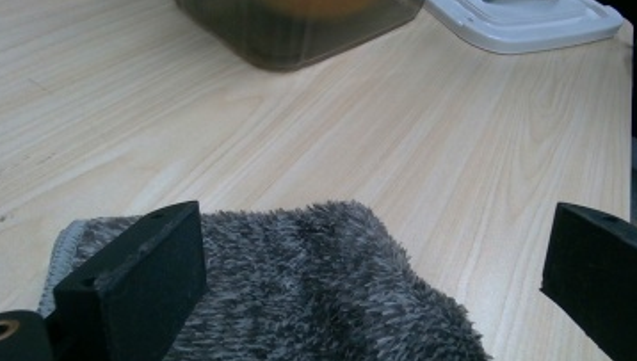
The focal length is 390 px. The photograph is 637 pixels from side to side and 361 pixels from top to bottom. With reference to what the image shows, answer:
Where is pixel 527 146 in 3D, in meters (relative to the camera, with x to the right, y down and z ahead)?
(0.145, -0.023, 0.259)

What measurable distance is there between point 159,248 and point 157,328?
15 millimetres

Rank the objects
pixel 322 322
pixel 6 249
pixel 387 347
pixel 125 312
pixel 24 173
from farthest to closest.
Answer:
pixel 24 173
pixel 6 249
pixel 322 322
pixel 387 347
pixel 125 312

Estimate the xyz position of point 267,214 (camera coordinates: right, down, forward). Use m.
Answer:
(-0.022, 0.015, 0.172)

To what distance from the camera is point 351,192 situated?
20.7 cm

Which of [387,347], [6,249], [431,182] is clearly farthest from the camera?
[431,182]

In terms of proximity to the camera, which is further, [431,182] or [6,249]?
[431,182]

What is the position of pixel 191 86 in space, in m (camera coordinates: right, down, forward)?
(-0.077, -0.058, 0.243)

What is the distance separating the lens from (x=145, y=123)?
216 mm

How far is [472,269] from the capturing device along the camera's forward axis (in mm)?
186

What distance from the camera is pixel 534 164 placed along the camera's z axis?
0.25m

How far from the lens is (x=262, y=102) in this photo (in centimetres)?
24.4

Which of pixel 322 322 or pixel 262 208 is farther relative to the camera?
pixel 262 208

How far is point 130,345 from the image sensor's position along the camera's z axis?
0.06m

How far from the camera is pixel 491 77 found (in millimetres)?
313

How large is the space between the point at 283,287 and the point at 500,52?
1.003ft

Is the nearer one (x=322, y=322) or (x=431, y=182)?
(x=322, y=322)

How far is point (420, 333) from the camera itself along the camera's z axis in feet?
0.35

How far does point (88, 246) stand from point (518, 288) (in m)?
0.18

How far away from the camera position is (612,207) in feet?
0.77

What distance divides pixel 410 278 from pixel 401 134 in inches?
5.42

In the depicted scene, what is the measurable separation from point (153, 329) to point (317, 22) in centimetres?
22.5

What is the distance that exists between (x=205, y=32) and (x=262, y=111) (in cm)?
9.1
